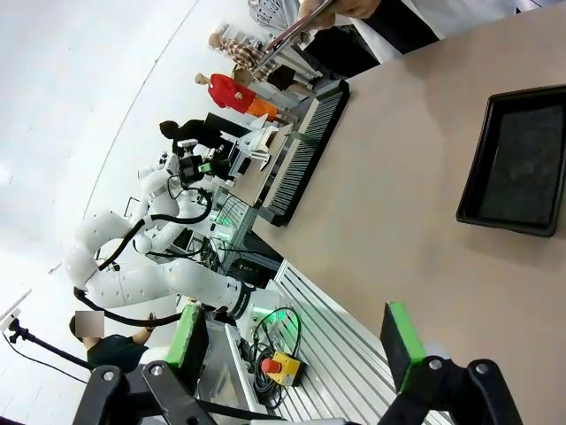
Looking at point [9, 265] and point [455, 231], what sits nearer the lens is point [455, 231].
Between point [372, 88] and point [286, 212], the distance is 41.6 cm.
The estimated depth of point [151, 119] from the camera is 445.5 cm.
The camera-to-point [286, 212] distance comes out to 90.0 cm.
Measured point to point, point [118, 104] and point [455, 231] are 506.4 cm apart.
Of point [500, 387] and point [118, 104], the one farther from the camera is point [118, 104].
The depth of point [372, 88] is 78.0 cm.
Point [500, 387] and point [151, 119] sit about 511.4 cm from each other.
